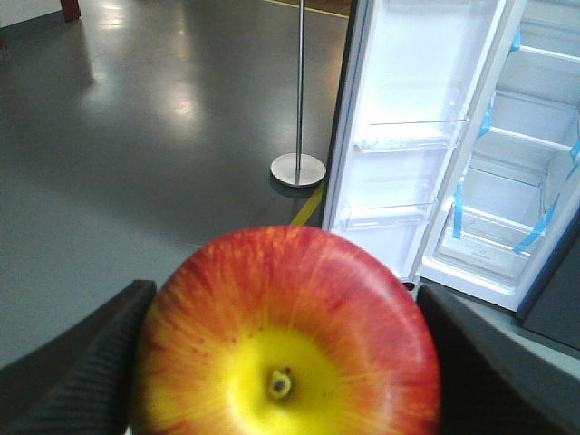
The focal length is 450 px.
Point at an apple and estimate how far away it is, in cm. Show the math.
Position in the image: (286, 335)
Edges: (142, 330), (428, 330)
Span in pixels = 428 - 142 = 286 px
Actual span: about 6.0 cm
Distance from the camera = focal length * actual span / span in pixels = 450 * 6.0 / 286 = 9.4 cm
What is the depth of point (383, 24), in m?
1.001
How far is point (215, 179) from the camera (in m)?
2.141
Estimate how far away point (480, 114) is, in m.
1.205
